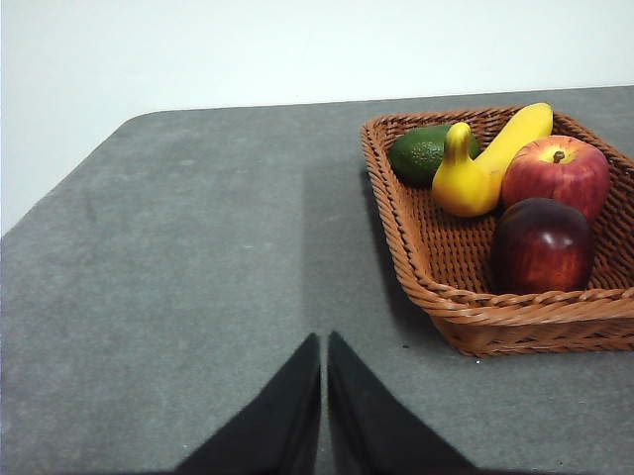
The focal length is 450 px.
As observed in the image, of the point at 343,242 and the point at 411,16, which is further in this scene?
the point at 411,16

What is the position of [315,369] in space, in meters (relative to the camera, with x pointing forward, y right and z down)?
(0.101, -0.002, 0.029)

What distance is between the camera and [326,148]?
21.48 inches

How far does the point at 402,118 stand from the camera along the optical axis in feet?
1.47

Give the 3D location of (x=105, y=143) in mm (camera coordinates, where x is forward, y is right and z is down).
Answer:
(600, -290, -125)

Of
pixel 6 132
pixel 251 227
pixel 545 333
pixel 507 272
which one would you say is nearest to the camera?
pixel 545 333

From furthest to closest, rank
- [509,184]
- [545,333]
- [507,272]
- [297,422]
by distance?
[509,184], [507,272], [545,333], [297,422]

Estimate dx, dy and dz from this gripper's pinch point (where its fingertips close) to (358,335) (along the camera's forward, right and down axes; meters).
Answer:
(0.160, 0.020, 0.032)

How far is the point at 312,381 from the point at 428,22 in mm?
669

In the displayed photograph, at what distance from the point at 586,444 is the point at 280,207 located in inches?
11.73

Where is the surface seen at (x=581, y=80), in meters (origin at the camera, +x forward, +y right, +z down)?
(0.706, 0.402, -0.247)

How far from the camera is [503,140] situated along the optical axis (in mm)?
385

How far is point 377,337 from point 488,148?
0.664 feet

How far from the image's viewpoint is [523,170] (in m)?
0.32

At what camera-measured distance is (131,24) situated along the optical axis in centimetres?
63.4

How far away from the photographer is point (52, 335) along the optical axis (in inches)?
11.63

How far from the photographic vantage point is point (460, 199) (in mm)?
329

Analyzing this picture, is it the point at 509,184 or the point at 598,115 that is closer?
the point at 509,184

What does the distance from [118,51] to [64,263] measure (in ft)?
1.37

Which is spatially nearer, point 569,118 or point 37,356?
point 37,356

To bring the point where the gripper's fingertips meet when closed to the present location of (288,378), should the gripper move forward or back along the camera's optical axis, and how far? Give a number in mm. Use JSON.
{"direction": "back", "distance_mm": 28}

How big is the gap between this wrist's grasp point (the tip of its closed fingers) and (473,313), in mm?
113

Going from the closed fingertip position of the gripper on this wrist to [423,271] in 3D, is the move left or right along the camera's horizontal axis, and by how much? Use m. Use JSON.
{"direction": "right", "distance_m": 0.050}

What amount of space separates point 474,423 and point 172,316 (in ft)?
0.65

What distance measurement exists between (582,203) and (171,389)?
0.29 meters

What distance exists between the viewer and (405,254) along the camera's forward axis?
24.9 centimetres

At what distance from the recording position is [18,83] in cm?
66.5
